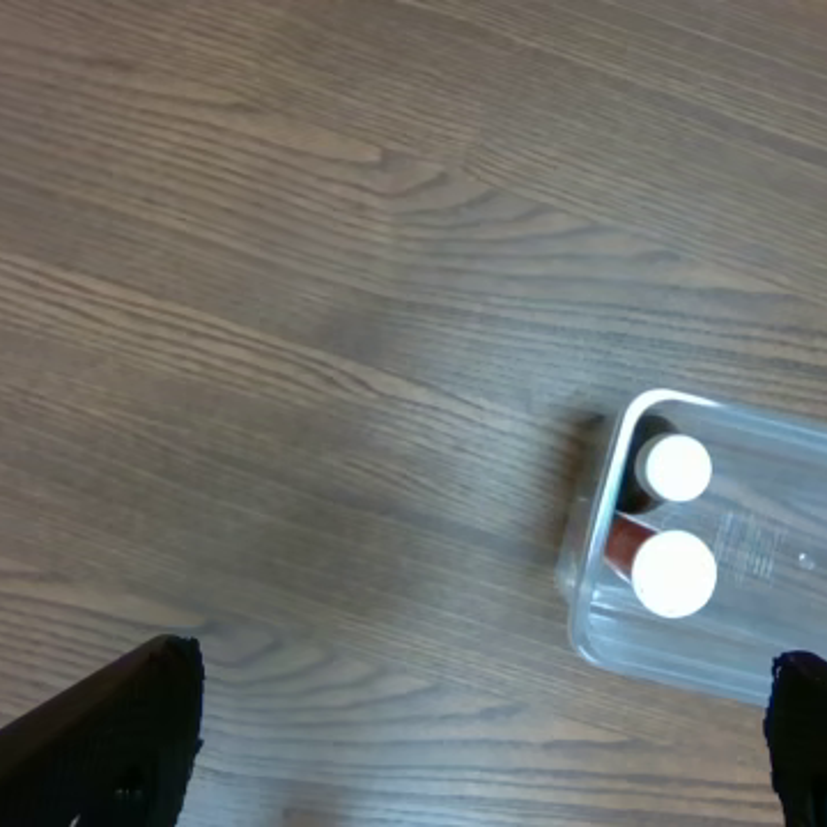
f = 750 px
To center the gripper on the white round cap near [671, 575], go left or right?
Right
The white round cap near [671, 575] — how far ahead of the fingertips along the approach axis? No need to be exact.
About 17cm
how far ahead of the gripper tips is the container near [798, 518] along its axis
No need to be exact.
About 31cm
